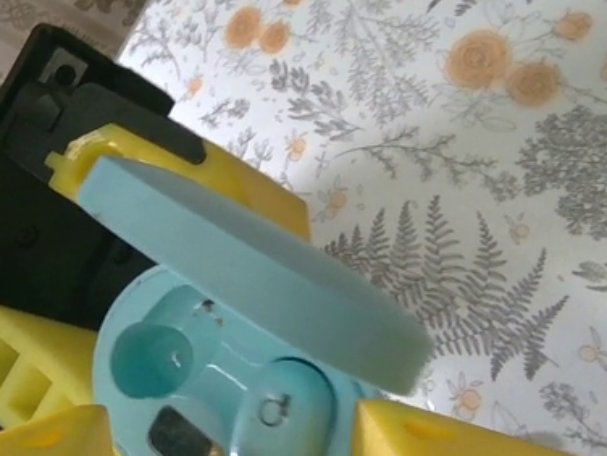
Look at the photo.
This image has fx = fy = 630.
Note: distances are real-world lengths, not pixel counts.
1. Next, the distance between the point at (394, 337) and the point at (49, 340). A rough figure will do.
It's about 3 inches.
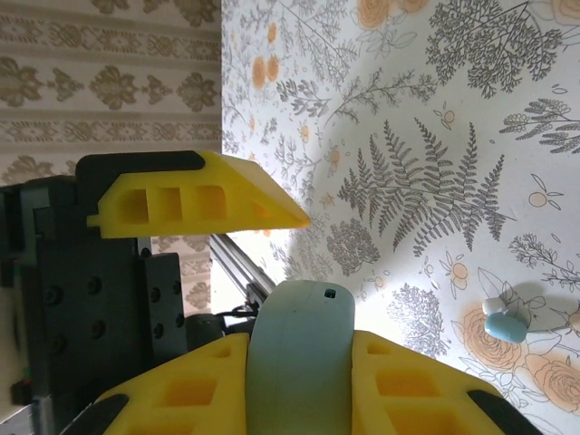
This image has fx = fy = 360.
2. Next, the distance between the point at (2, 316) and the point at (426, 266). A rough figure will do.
It's about 9 inches.
